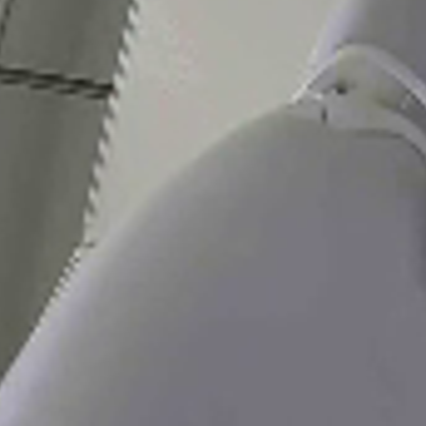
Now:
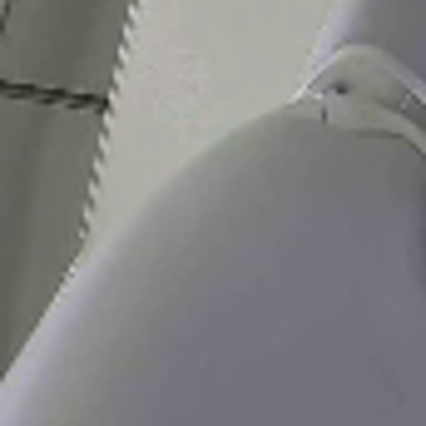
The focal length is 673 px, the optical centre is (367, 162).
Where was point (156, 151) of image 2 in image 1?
[159, 143]
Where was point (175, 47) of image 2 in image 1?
[179, 34]
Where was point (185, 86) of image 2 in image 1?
[189, 73]
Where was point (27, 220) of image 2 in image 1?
[31, 206]
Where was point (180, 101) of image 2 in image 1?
[184, 88]
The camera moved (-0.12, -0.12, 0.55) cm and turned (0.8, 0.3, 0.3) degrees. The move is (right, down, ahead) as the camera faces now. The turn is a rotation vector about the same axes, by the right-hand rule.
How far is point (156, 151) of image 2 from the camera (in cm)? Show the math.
In image 1: (159, 143)
Lens distortion: too large to triangulate
Depth by eye ≈ 119.6 cm
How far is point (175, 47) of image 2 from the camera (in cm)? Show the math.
In image 1: (179, 34)
Lens distortion: too large to triangulate
Depth by eye ≈ 120.8 cm
